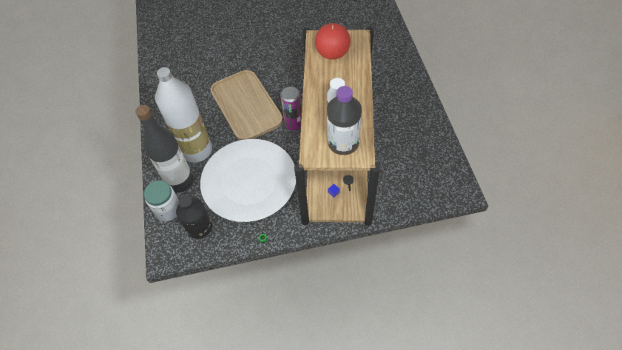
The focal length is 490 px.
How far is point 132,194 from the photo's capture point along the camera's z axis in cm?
221.1

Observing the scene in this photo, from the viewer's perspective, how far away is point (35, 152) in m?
2.357

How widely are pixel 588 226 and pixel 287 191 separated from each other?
1428 mm

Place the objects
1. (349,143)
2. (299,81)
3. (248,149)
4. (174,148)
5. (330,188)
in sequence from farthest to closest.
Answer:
(299,81)
(248,149)
(330,188)
(174,148)
(349,143)

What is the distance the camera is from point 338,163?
1.031m

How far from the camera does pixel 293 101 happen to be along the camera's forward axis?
1291mm

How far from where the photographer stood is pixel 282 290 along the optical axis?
1.951 m

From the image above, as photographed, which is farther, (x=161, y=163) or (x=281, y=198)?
(x=281, y=198)

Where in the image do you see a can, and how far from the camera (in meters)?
(291, 107), 1.310 meters

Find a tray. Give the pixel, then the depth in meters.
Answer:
(246, 105), 1.454 meters

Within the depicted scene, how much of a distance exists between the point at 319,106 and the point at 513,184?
1.365 metres

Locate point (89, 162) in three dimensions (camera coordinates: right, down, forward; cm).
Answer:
(-104.0, -5.9, 231.2)

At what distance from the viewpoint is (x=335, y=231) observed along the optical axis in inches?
48.61

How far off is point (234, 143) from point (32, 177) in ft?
4.646

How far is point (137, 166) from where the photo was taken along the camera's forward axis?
2287 millimetres

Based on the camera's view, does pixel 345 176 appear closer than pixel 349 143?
No

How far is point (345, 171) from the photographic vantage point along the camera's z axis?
4.303ft

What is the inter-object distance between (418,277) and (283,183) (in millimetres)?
906

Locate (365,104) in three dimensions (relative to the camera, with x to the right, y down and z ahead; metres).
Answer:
(0.123, -0.158, 1.109)

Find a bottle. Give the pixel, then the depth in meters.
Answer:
[194,217], 1.157 meters
